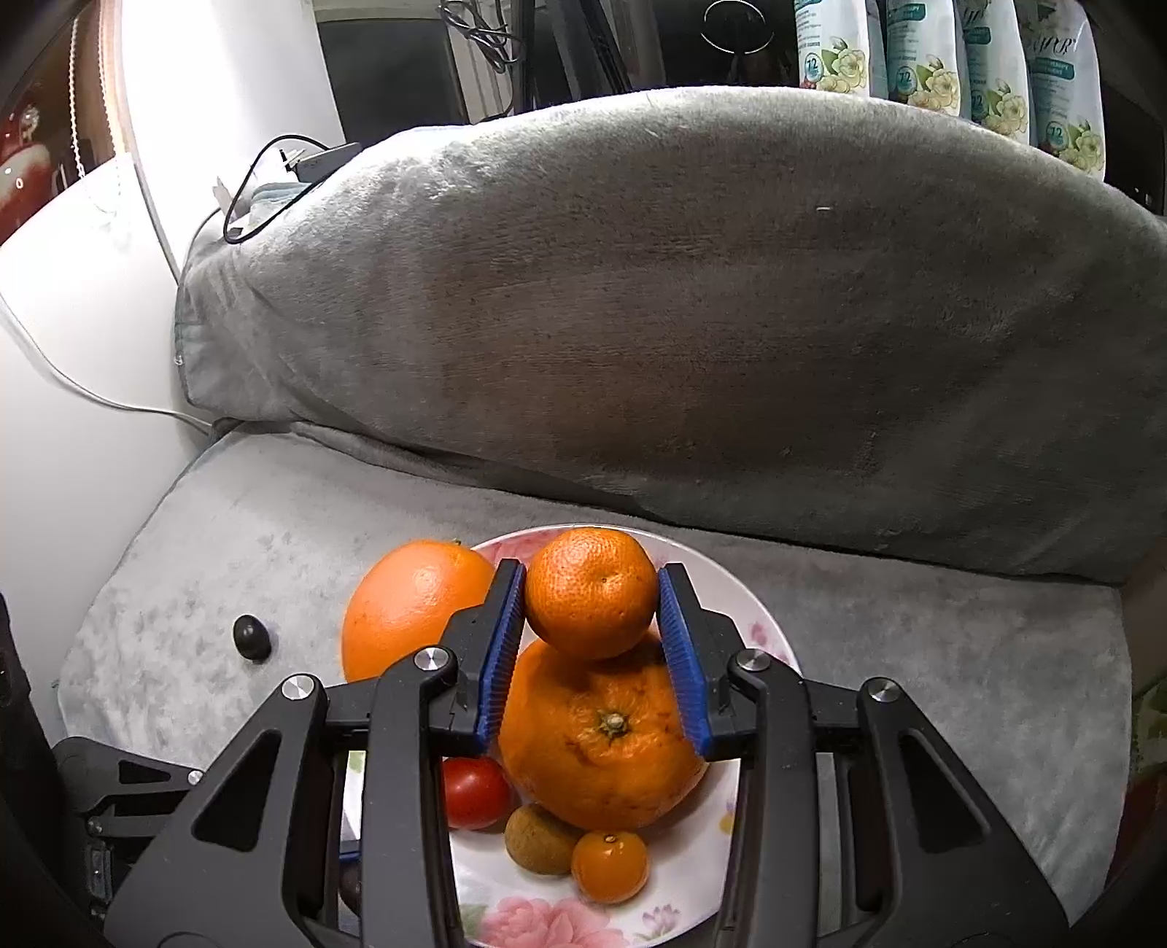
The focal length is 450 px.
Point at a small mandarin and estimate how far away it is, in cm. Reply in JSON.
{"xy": [591, 593], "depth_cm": 10.7}
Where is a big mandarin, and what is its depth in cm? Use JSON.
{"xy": [601, 737], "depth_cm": 10.6}
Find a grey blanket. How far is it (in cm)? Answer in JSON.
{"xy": [911, 656], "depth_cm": 14.6}
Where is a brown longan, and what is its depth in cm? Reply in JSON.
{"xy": [537, 838], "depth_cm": 10.8}
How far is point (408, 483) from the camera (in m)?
0.29
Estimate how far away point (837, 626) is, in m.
0.17
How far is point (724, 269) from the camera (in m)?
0.13
